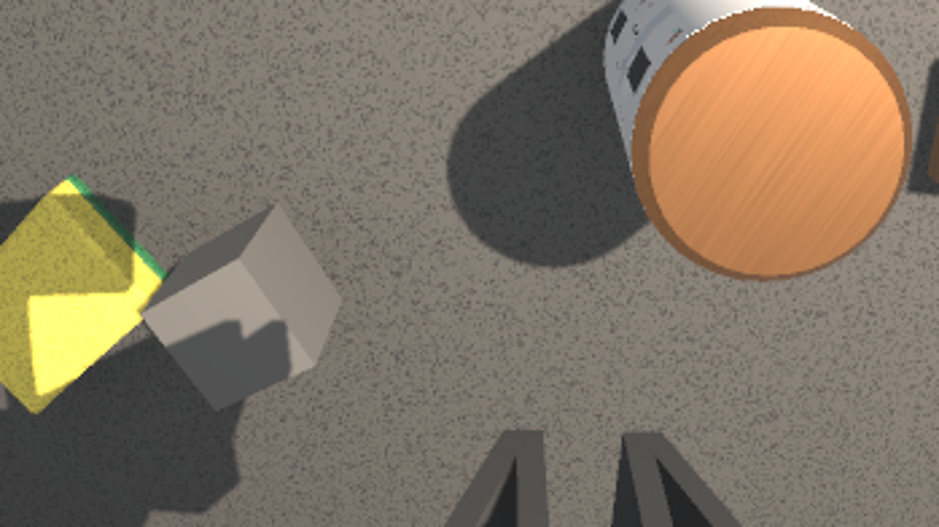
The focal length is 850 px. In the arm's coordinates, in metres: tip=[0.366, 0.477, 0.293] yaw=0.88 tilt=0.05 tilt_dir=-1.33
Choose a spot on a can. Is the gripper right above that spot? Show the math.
Can: at (754, 122)
Where the gripper would land: (557, 68)
Gap right in the picture ≈ 0.045 m
Gap up in the picture ≈ 0.016 m, after correcting for the viewing angle (in raw pixels, the point is below the landing spot)
Picture right, in the arm's axes = (cos(yaw), sin(yaw)) = (cos(0.88), sin(0.88)) = (0.637, 0.771)
Picture up, in the arm's axes = (-sin(yaw), cos(yaw)) = (-0.771, 0.637)
Move = gap right × picture right + gap up × picture up = 0.045 × (0.637, 0.771) + 0.016 × (-0.771, 0.637) = (0.016, 0.045) m
Target = tip + move = (0.366, 0.477) + (0.016, 0.045) = (0.382, 0.522) m
Length of the move = √(0.016² + 0.045²) = 0.048 m
Lined up (within 0.02 m)? 0.048 ≥ 0.02, so no
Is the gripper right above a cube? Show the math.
Cube: at (246, 310)
Where the gripper would land: (557, 68)
Gap right in the picture ≈ -0.109 m
Gap up in the picture ≈ -0.077 m
Picture right, in the arm's axes = (cos(yaw), sin(yaw)) = (cos(0.88), sin(0.88)) = (0.637, 0.771)
Picture up, in the arm's axes = (-sin(yaw), cos(yaw)) = (-0.771, 0.637)
Move = gap right × picture right + gap up × picture up = -0.109 × (0.637, 0.771) + (-0.077) × (-0.771, 0.637) = (-0.010, -0.133) m
Target = tip + move = (0.366, 0.477) + (-0.010, -0.133) = (0.356, 0.344) m
Length of the move = √((-0.010)² + (-0.133)²) = 0.133 m
Lined up (within 0.02 m)? 0.133 ≥ 0.02, so no
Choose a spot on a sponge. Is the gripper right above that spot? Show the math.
Sponge: at (55, 294)
Where the gripper would land: (557, 68)
Gap right in the picture ≈ -0.208 m
Gap up in the picture ≈ -0.086 m
Picture right, in the arm's axes = (cos(yaw), sin(yaw)) = (cos(0.88), sin(0.88)) = (0.637, 0.771)
Picture up, in the arm's axes = (-sin(yaw), cos(yaw)) = (-0.771, 0.637)
Move = gap right × picture right + gap up × picture up = -0.208 × (0.637, 0.771) + (-0.086) × (-0.771, 0.637) = (-0.066, -0.215) m
Target = tip + move = (0.366, 0.477) + (-0.066, -0.215) = (0.300, 0.262) m
Length of the move = √((-0.066)² + (-0.215)²) = 0.225 m
Lined up (within 0.02 m)? 0.225 ≥ 0.02, so no
